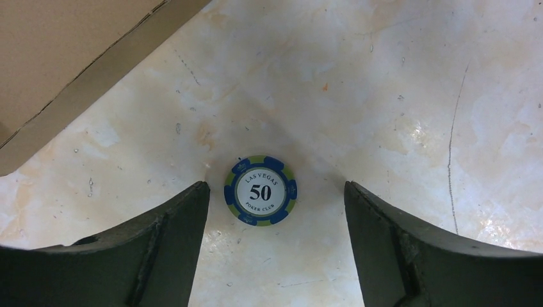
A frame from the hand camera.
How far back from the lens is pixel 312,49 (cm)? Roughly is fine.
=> 14 cm
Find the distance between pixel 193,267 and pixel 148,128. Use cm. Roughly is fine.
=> 8 cm
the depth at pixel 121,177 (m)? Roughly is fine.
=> 0.15 m
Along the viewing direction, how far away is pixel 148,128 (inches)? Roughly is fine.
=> 6 in
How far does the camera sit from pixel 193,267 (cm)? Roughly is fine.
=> 12 cm
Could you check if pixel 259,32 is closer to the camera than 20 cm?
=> yes
